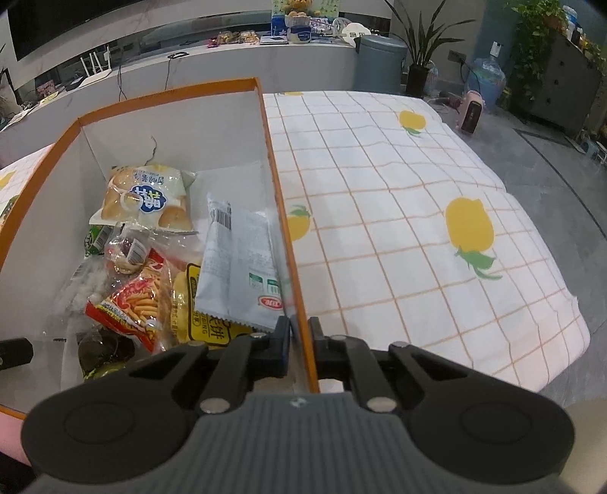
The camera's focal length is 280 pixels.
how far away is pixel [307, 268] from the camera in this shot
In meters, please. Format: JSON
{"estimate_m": 0.251}
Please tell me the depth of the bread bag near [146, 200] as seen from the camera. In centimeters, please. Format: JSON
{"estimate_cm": 23.1}
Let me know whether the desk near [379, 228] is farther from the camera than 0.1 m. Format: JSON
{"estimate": true}
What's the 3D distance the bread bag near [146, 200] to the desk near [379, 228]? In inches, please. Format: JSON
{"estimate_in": 8.9}
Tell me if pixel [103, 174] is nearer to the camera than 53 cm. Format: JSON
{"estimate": true}
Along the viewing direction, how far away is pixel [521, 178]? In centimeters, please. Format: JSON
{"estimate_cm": 110.0}
